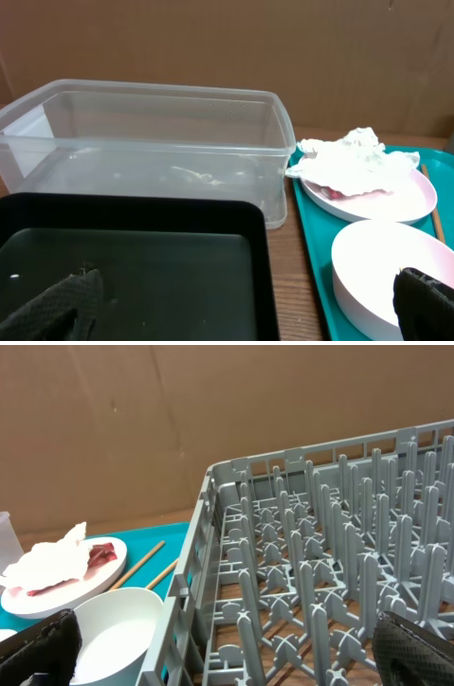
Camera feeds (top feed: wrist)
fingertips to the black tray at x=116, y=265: 245 millimetres.
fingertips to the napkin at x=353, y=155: 364 millimetres.
